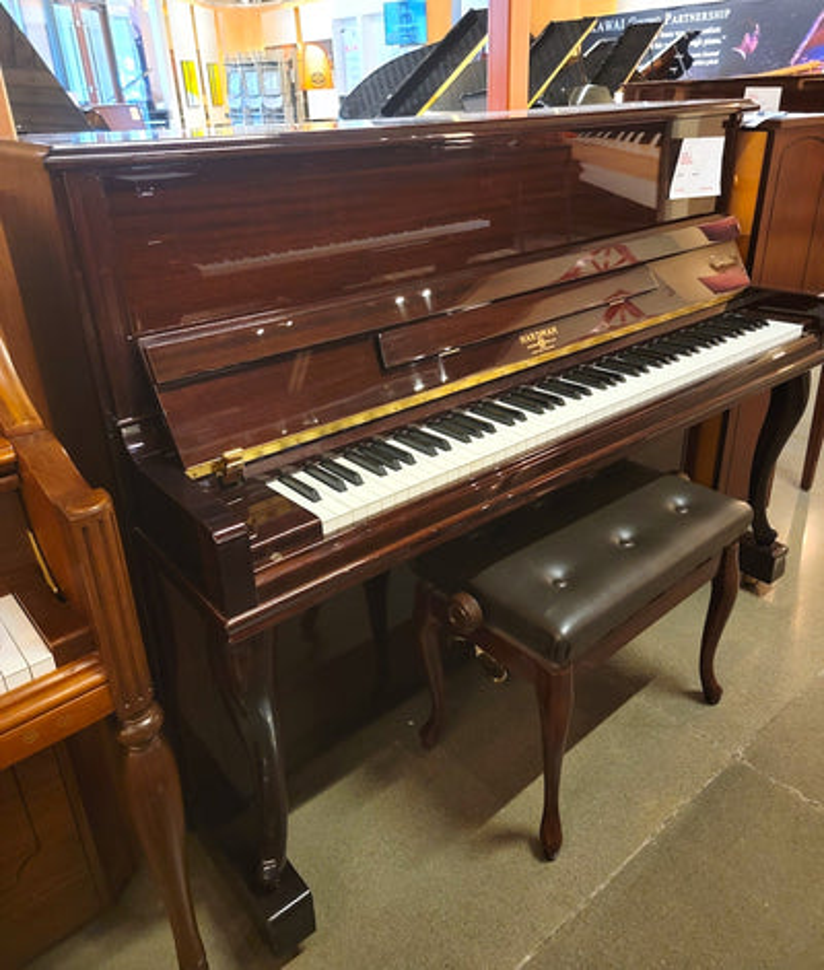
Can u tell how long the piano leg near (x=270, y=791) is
1.6 feet.
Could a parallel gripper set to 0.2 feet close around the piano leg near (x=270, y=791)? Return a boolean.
False
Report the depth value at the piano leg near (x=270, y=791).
5.6 feet.
